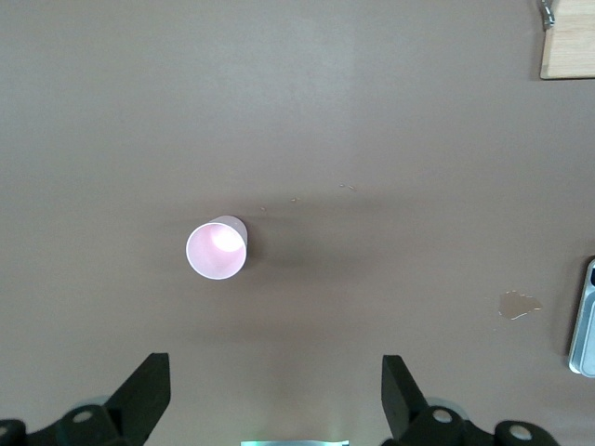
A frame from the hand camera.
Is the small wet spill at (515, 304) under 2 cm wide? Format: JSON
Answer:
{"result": false}
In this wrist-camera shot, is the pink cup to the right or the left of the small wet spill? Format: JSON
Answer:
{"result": "left"}
